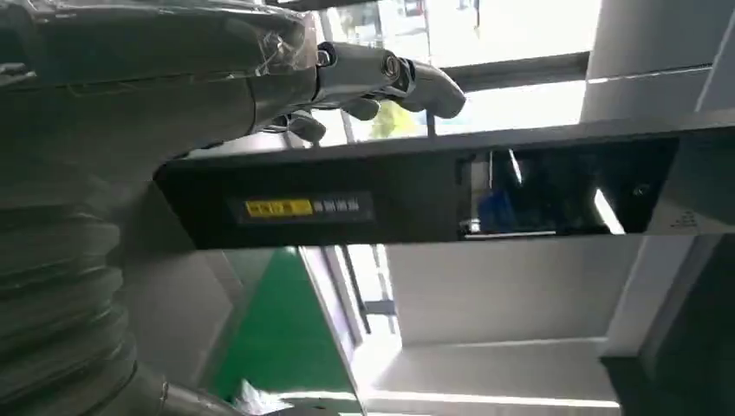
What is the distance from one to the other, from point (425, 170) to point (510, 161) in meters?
0.089

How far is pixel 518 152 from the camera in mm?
375

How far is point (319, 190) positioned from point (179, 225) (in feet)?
0.711

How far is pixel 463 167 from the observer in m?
0.397

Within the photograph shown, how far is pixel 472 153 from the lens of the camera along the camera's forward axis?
0.385 metres

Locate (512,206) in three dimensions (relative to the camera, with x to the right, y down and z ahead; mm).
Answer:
(155, -3, 412)

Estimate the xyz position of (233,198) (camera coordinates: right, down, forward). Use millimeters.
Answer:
(-180, -15, 479)

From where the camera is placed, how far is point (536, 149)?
37.0 centimetres

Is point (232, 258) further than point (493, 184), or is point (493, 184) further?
point (232, 258)

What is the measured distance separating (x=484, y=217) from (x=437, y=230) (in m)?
0.060

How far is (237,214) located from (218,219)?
3.2 cm

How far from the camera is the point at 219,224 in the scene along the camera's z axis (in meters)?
0.509

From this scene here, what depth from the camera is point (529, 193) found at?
0.400m

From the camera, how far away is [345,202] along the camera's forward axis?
0.455 m

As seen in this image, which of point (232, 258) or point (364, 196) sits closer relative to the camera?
point (364, 196)

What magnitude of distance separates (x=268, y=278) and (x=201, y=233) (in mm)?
268

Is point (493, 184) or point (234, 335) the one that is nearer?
point (493, 184)

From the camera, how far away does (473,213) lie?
1.406 feet

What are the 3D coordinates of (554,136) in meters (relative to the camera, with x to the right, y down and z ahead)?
(0.176, -0.071, 0.360)

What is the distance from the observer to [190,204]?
494mm

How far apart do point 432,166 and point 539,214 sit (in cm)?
13.2
